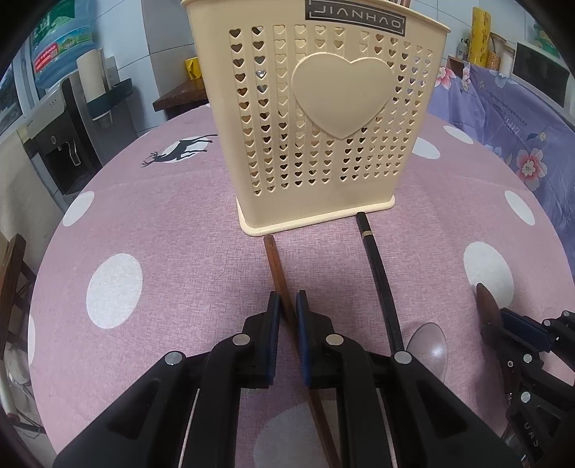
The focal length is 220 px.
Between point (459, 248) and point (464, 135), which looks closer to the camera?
point (459, 248)

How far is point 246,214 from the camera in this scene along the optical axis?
0.15m

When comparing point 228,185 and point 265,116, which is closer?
point 265,116

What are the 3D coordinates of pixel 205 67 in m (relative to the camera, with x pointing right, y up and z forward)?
(-0.036, 0.075, 0.068)

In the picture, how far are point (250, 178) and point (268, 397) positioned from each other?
124 millimetres

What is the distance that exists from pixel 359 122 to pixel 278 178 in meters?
0.06

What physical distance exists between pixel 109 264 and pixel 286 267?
6.35 inches

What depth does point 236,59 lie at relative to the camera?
0.220ft

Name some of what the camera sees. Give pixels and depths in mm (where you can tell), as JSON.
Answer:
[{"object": "water dispenser", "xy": [61, 136]}, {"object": "metal spoon", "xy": [429, 345], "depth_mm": 94}, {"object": "brown chopstick", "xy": [275, 262], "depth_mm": 147}, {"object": "black chopstick", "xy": [377, 266], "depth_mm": 139}, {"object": "cream utensil holder", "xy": [323, 162], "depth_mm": 126}]

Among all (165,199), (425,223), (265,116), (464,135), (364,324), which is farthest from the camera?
(464,135)

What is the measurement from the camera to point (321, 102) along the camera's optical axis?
92 millimetres

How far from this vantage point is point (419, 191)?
191 mm

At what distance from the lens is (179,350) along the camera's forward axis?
0.11m

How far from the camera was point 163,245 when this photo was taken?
6.37 inches

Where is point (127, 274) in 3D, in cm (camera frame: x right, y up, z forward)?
(-13.2, -2.7, 14.5)

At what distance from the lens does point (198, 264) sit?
150 millimetres

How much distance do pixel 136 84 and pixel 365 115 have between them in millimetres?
877

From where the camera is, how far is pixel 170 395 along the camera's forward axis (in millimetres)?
46
